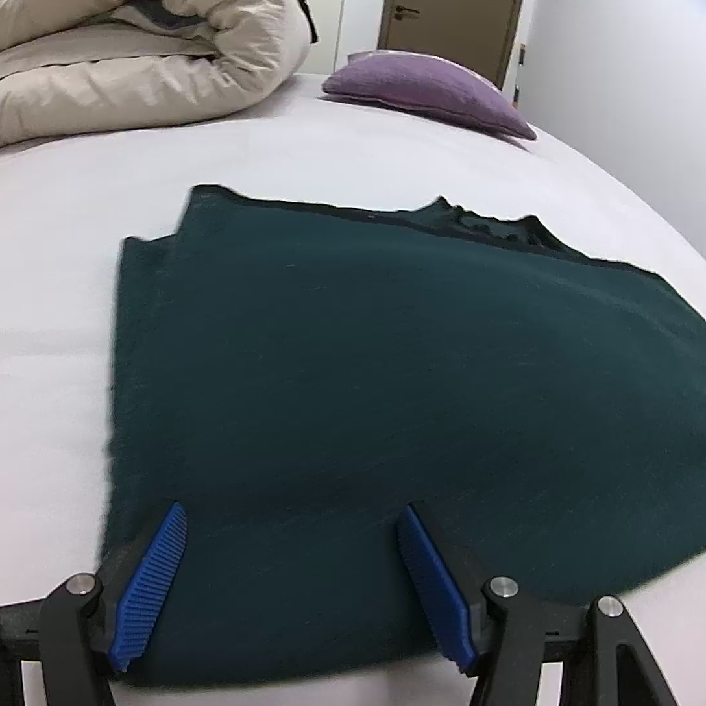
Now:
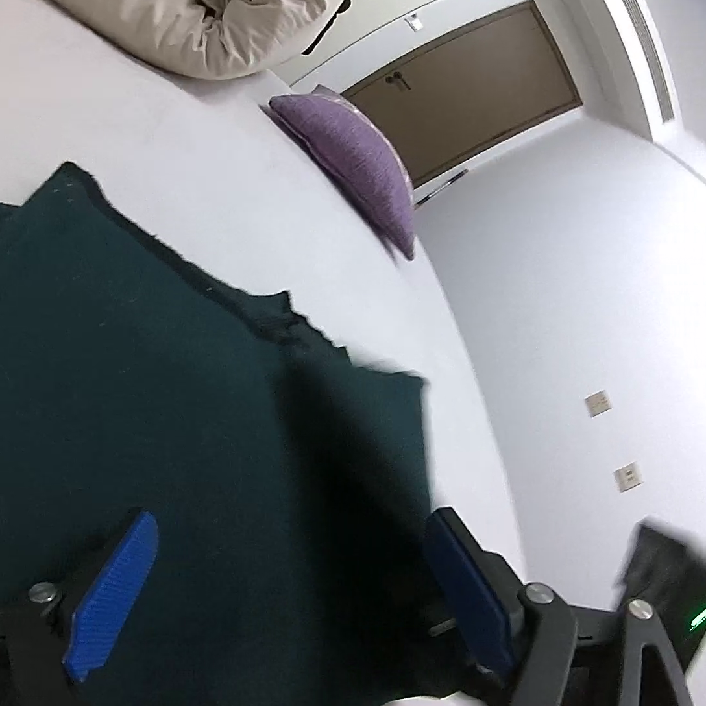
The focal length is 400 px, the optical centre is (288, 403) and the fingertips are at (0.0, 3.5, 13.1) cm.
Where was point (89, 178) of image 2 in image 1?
[219, 187]
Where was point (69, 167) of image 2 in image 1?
[199, 188]
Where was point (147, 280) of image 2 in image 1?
[312, 228]
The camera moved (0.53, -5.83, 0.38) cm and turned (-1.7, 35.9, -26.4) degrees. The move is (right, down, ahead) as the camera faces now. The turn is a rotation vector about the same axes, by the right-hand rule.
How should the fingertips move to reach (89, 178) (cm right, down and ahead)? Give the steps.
Match in image 1: (219, 187)
Lens distortion: too large to triangulate
Depth by eye ~ 16.4 cm
Right of the camera ~ -10.3 cm
Down from the camera ~ -11.7 cm
From the fingertips = (right, down, depth) - fingertips = (-10.3, -11.7, 16.4) - (0.0, 3.5, 13.1) = (-10.3, -15.2, 3.3) cm
Would the fingertips close on that exact spot? no
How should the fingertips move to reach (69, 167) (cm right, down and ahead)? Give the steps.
Match in image 1: (199, 188)
Lens distortion: too large to triangulate
Depth by eye ~ 15.5 cm
Right of the camera ~ -11.2 cm
Down from the camera ~ -12.1 cm
From the fingertips = (right, down, depth) - fingertips = (-11.2, -12.1, 15.5) - (0.0, 3.5, 13.1) = (-11.2, -15.6, 2.4) cm
Would the fingertips close on that exact spot? no
